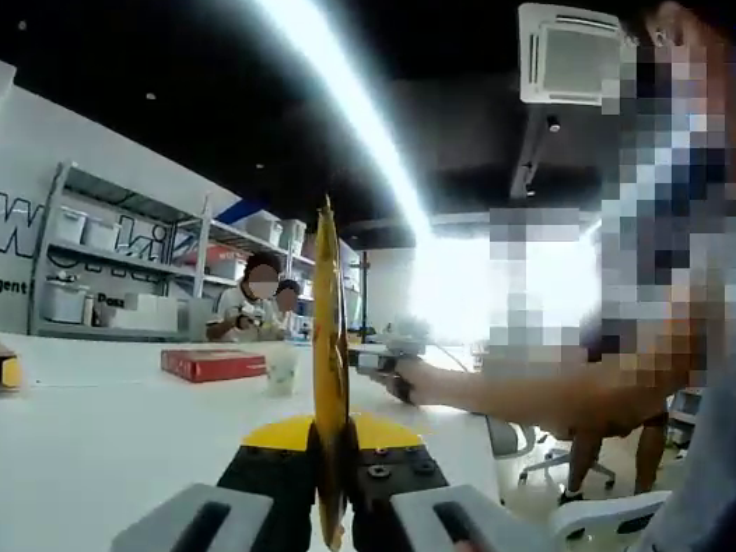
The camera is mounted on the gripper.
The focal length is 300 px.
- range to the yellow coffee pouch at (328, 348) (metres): 0.10
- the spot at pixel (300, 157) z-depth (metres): 3.07
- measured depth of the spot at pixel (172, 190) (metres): 2.66
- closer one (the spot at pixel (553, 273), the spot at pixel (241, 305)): spot at pixel (241, 305)
